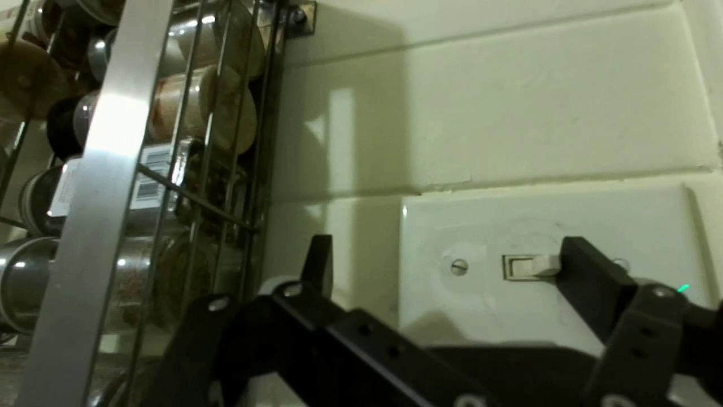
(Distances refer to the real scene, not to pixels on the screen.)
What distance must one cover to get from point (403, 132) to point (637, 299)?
5.10 inches

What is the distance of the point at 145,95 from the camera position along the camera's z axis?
0.146 meters

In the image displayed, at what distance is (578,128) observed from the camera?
188 millimetres

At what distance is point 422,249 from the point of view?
0.186 metres

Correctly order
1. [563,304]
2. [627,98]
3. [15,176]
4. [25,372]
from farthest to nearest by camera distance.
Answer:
[15,176]
[627,98]
[563,304]
[25,372]

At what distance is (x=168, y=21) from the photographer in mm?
156

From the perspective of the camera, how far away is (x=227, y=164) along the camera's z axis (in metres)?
0.199

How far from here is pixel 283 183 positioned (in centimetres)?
22.1

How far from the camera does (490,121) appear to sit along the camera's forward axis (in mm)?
201

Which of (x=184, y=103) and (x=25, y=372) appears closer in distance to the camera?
(x=25, y=372)

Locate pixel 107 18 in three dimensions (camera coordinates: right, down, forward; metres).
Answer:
(-0.141, -0.102, 0.226)

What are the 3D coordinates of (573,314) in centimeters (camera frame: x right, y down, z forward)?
(8.1, 4.3, 16.1)

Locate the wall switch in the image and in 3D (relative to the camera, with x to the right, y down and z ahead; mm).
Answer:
(531, 240), at (70, 15, 174)

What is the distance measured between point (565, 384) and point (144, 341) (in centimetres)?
13.6

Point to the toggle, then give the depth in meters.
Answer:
(545, 264), 0.166 meters

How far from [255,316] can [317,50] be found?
17.9 cm

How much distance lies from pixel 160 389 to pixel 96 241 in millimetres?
72

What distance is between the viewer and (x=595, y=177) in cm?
18.0
